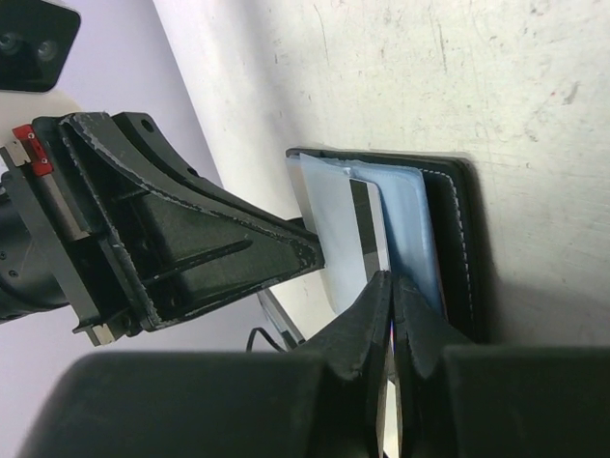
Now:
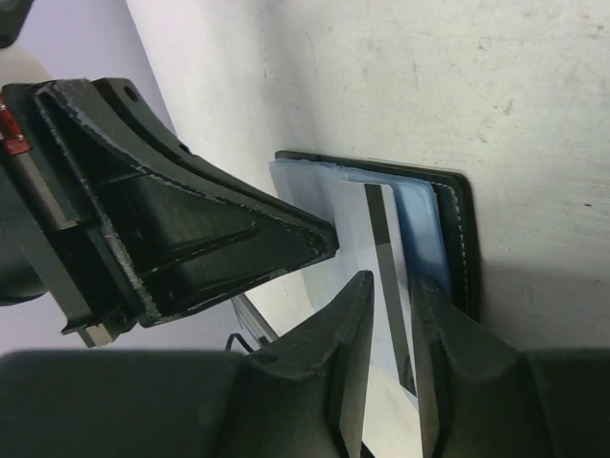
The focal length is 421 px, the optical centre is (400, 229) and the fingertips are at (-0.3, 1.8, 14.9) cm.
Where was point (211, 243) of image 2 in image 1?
[208, 254]
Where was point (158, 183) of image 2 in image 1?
[160, 198]
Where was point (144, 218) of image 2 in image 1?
[149, 231]
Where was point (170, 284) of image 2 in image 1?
[170, 291]
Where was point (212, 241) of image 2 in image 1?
[209, 251]
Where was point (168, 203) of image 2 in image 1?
[170, 217]
